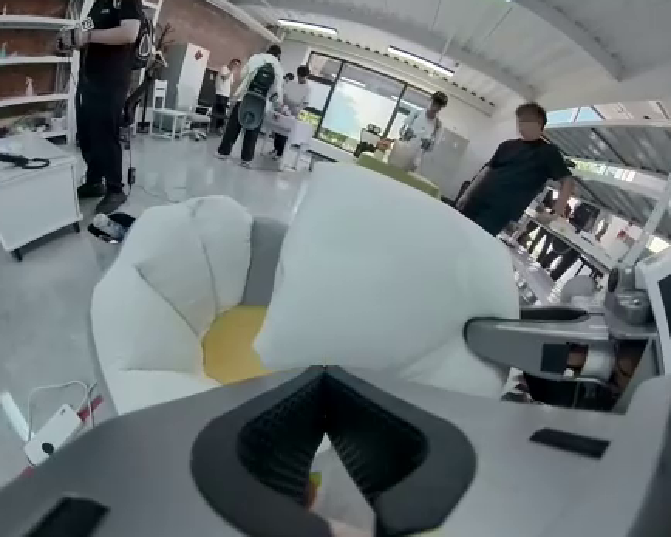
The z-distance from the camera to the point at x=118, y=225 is 32.3 inches.
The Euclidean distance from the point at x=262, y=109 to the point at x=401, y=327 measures 127.0 inches.
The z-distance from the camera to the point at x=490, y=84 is 125.9 inches.
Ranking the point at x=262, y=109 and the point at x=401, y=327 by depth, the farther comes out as the point at x=262, y=109.
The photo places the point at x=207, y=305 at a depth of 26.3 inches.
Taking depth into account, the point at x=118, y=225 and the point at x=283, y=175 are 104.1 inches apart.
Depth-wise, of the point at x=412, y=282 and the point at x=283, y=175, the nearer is the point at x=412, y=282.
